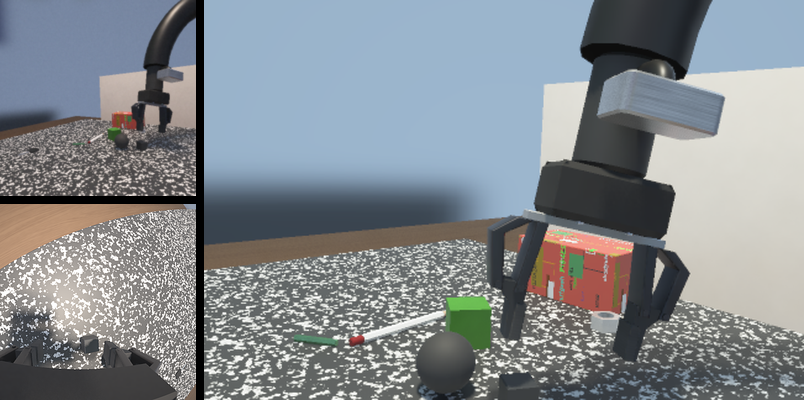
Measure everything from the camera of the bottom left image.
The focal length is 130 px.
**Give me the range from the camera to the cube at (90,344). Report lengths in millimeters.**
Looks like 173 mm.

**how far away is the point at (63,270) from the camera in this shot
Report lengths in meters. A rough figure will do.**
I'd estimate 0.19 m.

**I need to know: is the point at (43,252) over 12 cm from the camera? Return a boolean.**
true

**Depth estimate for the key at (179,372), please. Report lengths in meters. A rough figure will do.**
I'd estimate 0.29 m.

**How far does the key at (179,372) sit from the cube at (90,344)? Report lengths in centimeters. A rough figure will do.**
Roughly 33 cm in a straight line.

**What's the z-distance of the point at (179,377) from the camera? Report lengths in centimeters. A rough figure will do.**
30 cm.

